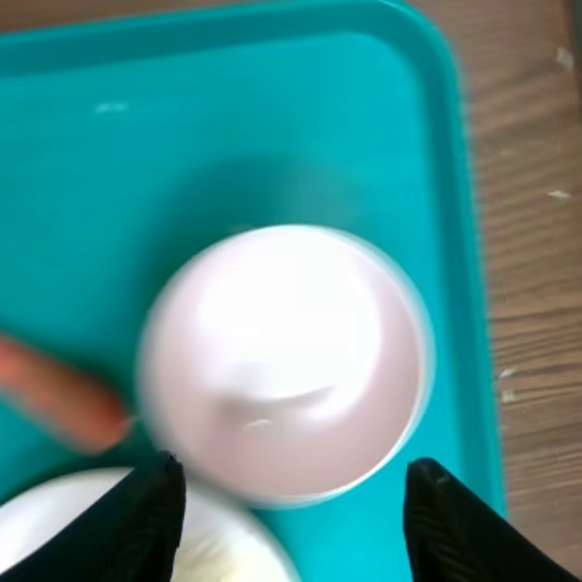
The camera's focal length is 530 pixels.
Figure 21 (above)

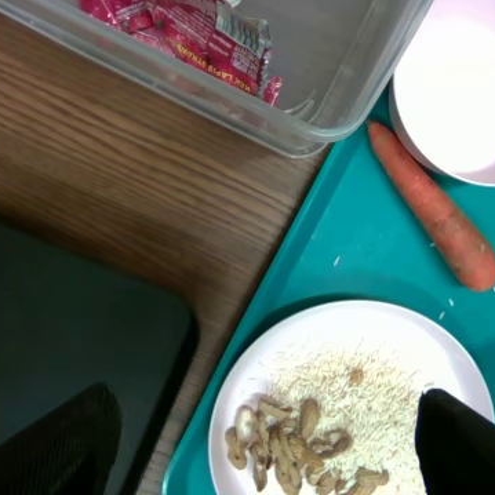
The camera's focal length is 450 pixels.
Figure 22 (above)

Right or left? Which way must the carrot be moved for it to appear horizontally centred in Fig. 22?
left
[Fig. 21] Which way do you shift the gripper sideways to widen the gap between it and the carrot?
right
